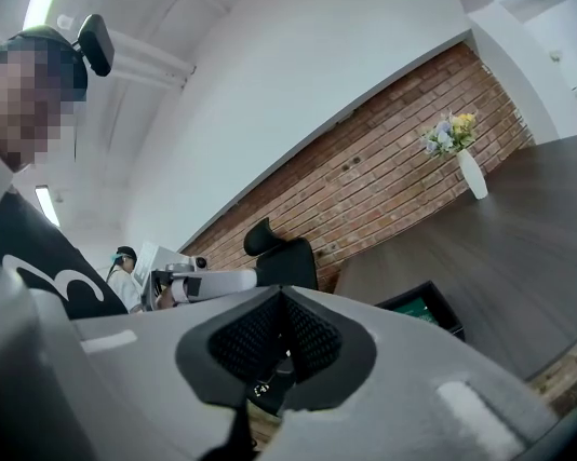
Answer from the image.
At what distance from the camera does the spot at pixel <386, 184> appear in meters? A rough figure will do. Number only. 0.71
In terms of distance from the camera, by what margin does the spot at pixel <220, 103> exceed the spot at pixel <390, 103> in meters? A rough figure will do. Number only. 0.27
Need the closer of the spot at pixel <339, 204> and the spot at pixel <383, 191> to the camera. spot at pixel <383, 191>
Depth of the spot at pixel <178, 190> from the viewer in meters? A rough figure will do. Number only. 1.25
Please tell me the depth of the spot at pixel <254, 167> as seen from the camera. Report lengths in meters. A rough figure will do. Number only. 0.87
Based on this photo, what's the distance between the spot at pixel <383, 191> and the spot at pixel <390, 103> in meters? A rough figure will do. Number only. 0.46
